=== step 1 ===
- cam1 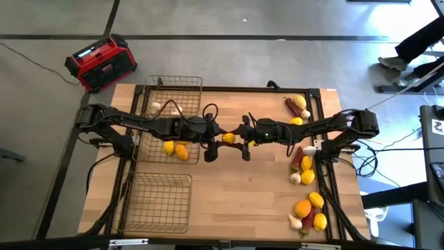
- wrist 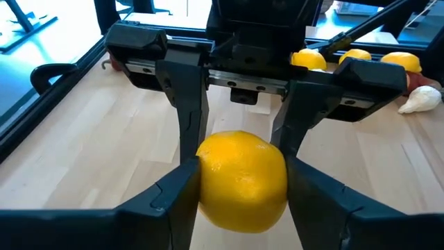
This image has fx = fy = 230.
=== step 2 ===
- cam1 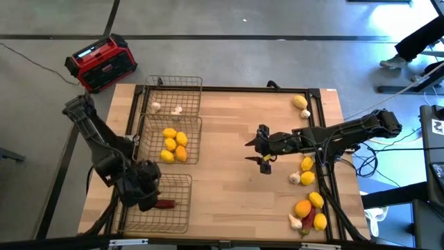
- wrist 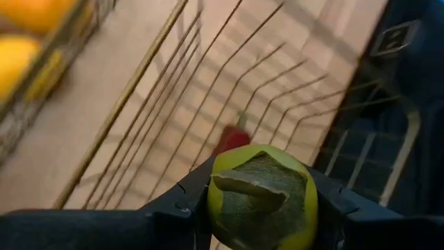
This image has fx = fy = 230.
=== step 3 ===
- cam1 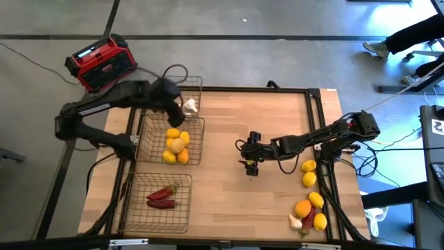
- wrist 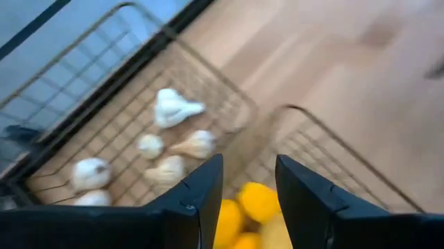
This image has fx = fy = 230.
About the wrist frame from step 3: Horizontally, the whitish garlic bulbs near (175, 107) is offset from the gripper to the left.
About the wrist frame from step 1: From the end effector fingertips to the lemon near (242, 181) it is 2 cm.
